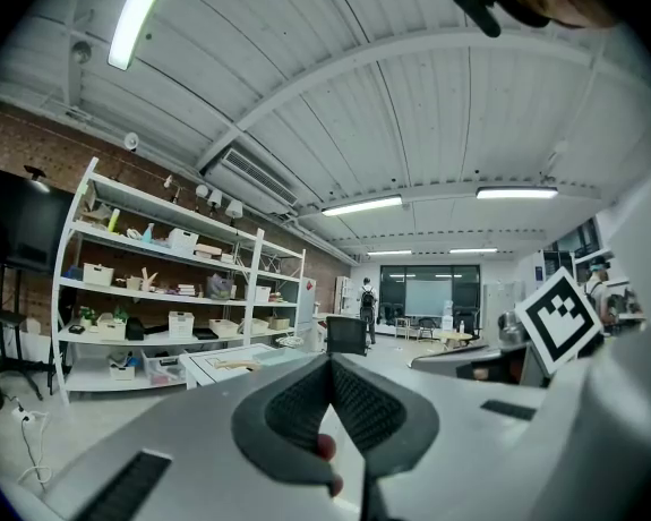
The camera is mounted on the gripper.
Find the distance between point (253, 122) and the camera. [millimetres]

I'd say 1388mm.

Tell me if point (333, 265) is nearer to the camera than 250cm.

No

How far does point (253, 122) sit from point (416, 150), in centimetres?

Around 184.8cm.

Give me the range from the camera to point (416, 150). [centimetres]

176.4cm.

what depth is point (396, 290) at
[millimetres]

It's 5788mm away.

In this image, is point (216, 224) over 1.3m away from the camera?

Yes

